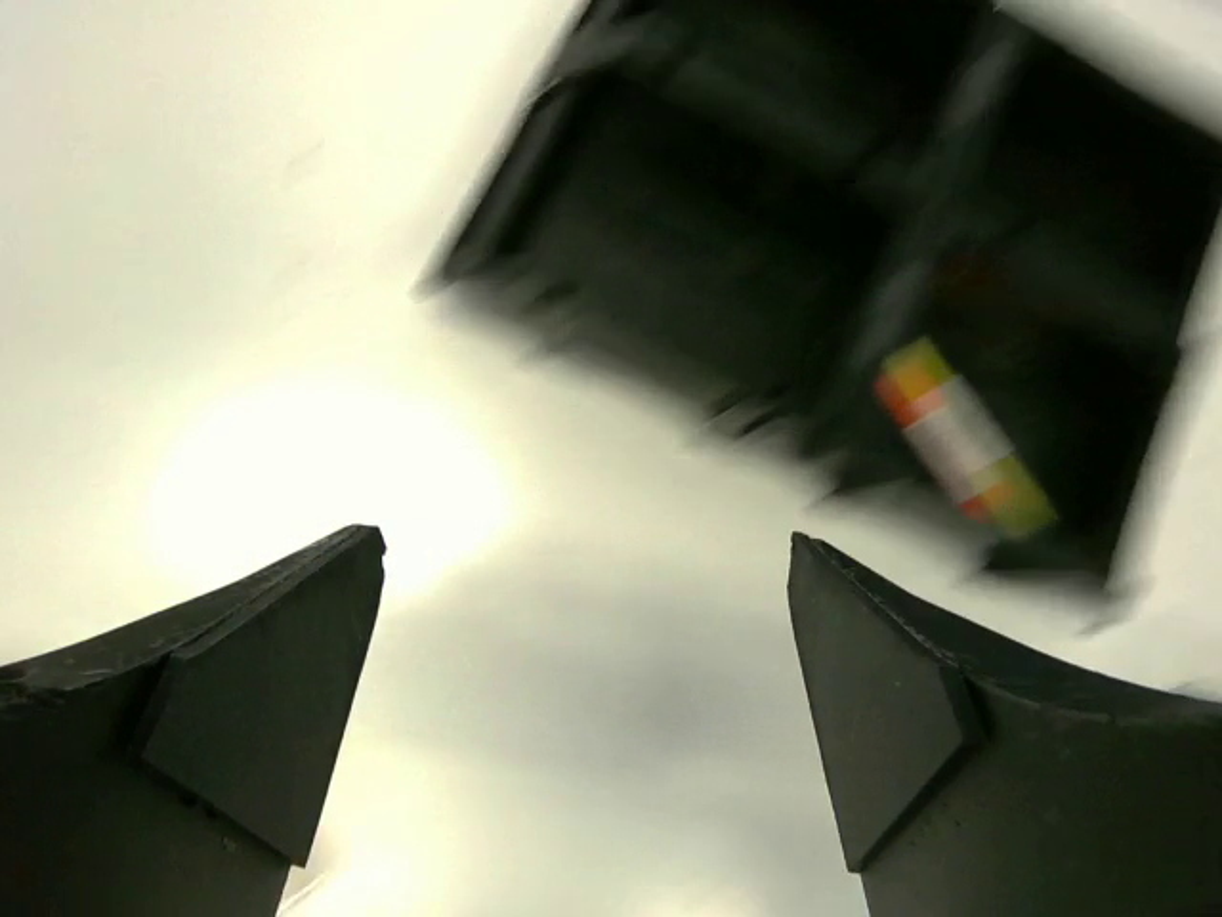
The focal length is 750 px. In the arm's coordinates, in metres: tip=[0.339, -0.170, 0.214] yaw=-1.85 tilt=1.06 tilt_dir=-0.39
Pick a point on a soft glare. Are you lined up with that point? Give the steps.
Soft glare: pixel (317, 478)
Going straight down, the gripper lands at: (511, 570)
Offset right in the picture: about -0.087 m
Offset up in the picture: about 0.039 m
Picture right, in the arm's axes = (cos(yaw), sin(yaw)) = (cos(-1.85), sin(-1.85)) = (-0.276, -0.961)
Picture up, in the arm's axes = (-sin(yaw), cos(yaw)) = (0.961, -0.276)
Move = offset right * picture right + offset up * picture up = -0.087 * (-0.276, -0.961) + 0.039 * (0.961, -0.276) = (0.061, 0.073) m
New position = tip + move = (0.339, -0.170) + (0.061, 0.073) = (0.400, -0.097) m
Distance to move = sqrt(0.061^2 + 0.073^2) = 0.095 m
Lined up (within 0.02 m)? 0.095 >= 0.02, so no
